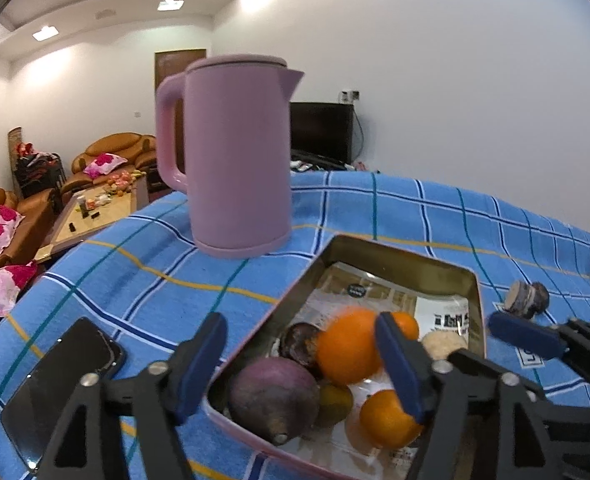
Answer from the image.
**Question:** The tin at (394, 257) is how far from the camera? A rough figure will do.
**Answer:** From the viewpoint of this photo, the tin at (394, 257) is 23 cm away.

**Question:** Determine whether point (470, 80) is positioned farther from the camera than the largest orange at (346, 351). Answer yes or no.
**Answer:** Yes

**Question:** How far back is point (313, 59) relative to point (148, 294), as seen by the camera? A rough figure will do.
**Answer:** Taking point (148, 294) as the reference, point (313, 59) is farther away by 155 cm.

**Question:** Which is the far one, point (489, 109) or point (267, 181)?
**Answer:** Ranking point (489, 109) and point (267, 181) by depth, the farther comes out as point (489, 109).

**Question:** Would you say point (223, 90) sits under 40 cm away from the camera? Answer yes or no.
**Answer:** Yes

